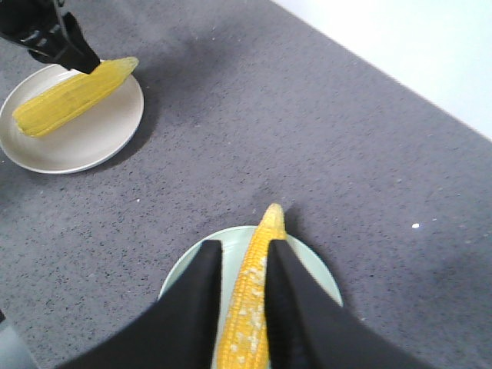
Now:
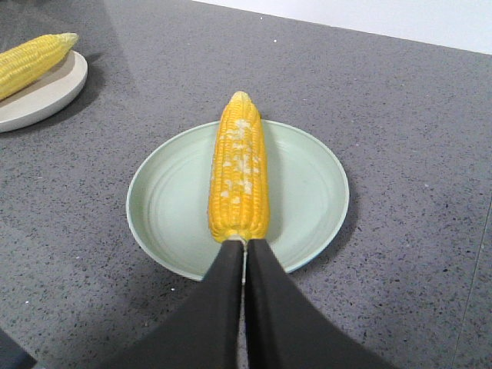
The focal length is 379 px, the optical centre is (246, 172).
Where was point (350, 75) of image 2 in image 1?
[398, 174]
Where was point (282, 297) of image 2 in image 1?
on the gripper
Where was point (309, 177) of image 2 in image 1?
hidden
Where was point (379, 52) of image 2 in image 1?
[439, 146]
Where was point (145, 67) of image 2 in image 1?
[198, 104]
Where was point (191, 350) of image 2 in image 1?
on the gripper
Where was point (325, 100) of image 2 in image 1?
[361, 205]
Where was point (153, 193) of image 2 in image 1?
hidden
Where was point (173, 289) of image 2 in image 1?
out of view
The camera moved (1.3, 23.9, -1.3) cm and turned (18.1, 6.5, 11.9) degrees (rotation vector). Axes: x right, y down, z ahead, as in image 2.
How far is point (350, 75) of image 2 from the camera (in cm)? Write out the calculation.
Same point in image 1: (398, 174)
Lens distortion: small
Corrected for the turn = (398, 174) rotated by (-18.1, -6.5, -11.9) degrees = (365, 267)
Parallax in y = 267 - 75 = 192 px
Pixels from centre = 267 - 172 = 95 px
Depth = (focal length * move down - pixels from centre * move ahead) / parallax = (379 * 23.9 - 95 * (-1.3)) / 192 = (9058.1 - (-123.5)) / 192 = 9181.6 / 192 = 47.8 cm
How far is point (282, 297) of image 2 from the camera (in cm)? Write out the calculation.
Same point in image 1: it moves with the camera, so can't triangulate
Depth ~ 8.3 cm
